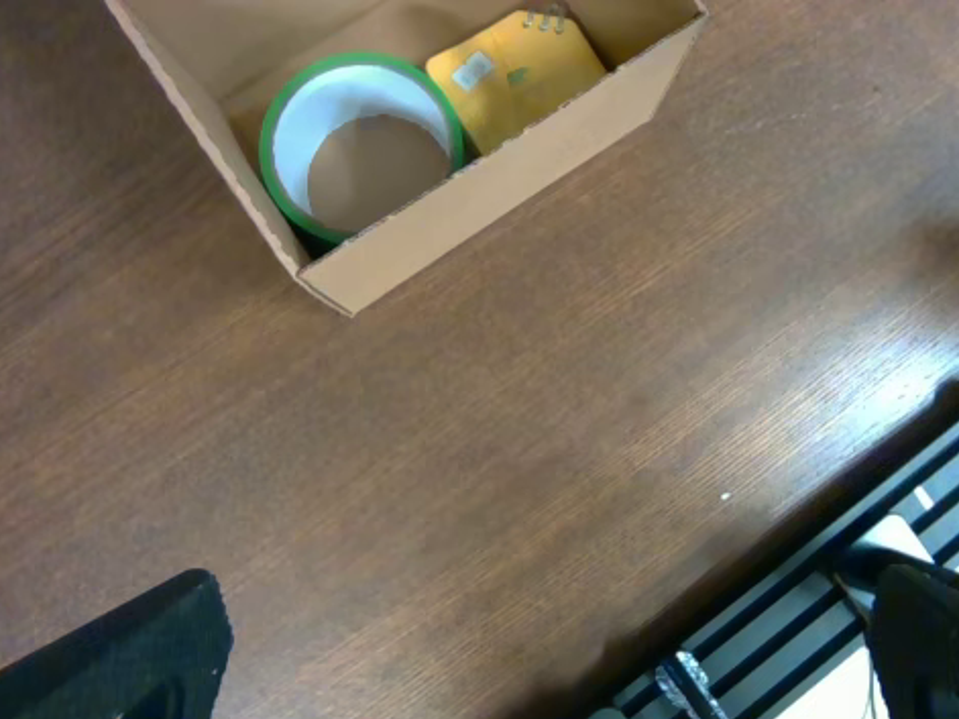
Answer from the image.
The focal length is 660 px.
The gripper's vertical error to the box at pixel (222, 49), expressed in its own frame, is 7.1 cm up.
Along the gripper's pointing direction, the box at pixel (222, 49) lies ahead of the fingertips by 27.3 cm.
Measured against the claw, the box at pixel (222, 49) lies left.
